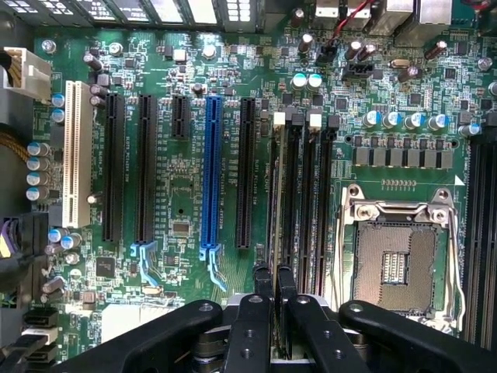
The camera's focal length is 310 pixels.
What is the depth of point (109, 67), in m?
0.189
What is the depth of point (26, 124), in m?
0.189
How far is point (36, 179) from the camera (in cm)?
18.4
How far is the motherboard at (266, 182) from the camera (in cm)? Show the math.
Real size ≈ 27.2 cm
Endpoints: (28, 195), (468, 172)
Size in the image = sqrt((468 - 28)^2 + (195 - 172)^2) = 441 px
Distance = focal length * real size / size in the image = 310 * 27.2 / 441 = 19.1 cm
